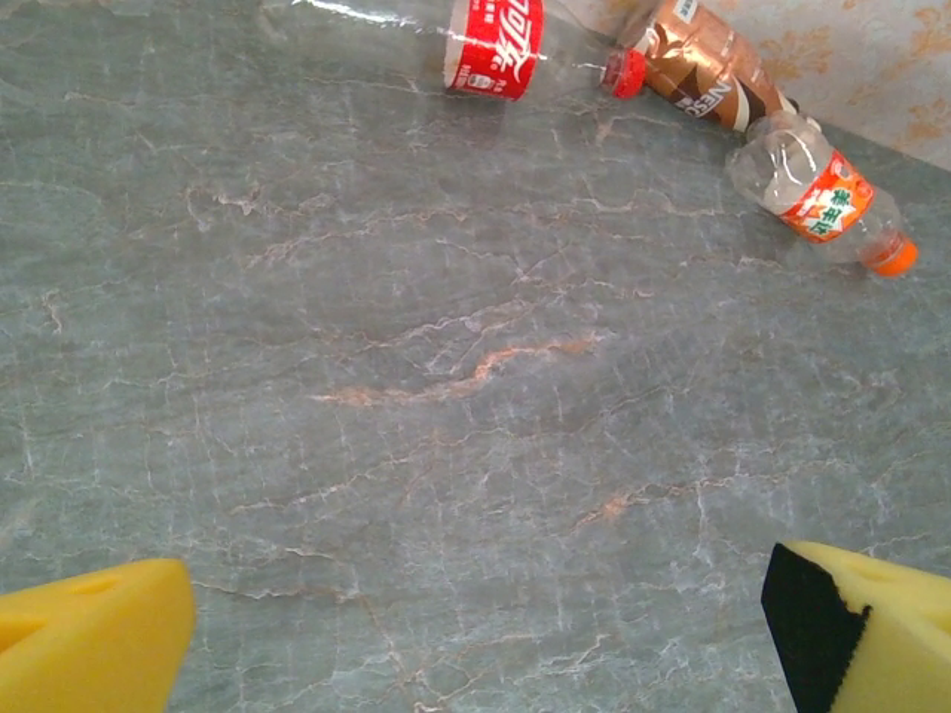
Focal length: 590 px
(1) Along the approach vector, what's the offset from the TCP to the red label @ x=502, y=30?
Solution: 31.5 cm
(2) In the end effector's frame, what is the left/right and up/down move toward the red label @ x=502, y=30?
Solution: right: 1.4 cm, up: 9.6 cm
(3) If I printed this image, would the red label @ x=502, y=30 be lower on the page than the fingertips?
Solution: no
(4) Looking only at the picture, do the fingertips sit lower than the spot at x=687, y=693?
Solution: no
